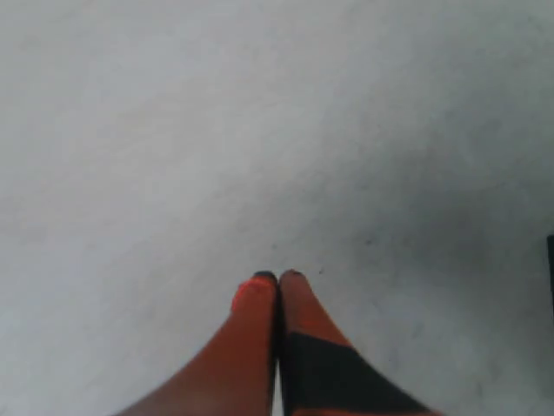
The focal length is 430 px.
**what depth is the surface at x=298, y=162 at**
Approximately 209mm

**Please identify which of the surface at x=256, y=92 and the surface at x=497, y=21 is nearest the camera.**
The surface at x=256, y=92

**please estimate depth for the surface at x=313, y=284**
Approximately 201mm

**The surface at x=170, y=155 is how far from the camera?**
Approximately 198mm

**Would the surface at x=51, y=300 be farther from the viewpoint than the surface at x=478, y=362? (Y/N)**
N

